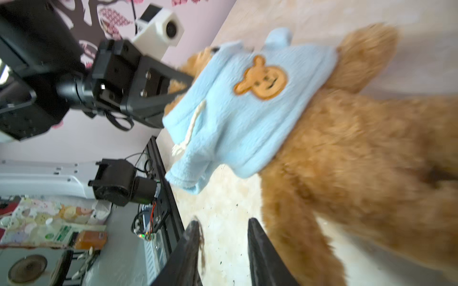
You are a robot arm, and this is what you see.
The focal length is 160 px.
If the golden-brown curly plush teddy bear were spun around to face directly away from the light blue hoodie, which side of the picture would it be facing, left or right?
Right

To move the golden-brown curly plush teddy bear farther from the frame's centre, would a right or left pan of the camera help?
Left

A scan reads the image's pixels row by row starting from the bottom. Which does it reach first, the light blue hoodie or the golden-brown curly plush teddy bear?
The golden-brown curly plush teddy bear

